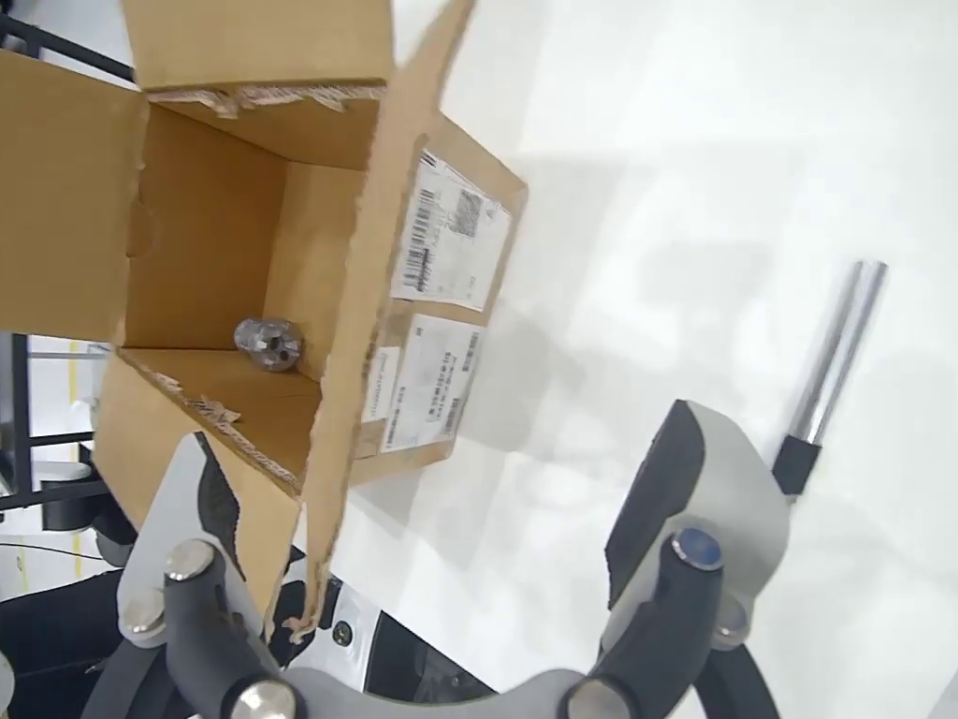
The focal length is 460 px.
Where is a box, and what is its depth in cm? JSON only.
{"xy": [255, 180], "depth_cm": 47.9}
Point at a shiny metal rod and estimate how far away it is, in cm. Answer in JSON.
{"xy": [866, 279], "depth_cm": 24.3}
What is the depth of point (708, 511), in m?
0.081
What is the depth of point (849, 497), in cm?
25.2
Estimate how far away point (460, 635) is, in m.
0.411
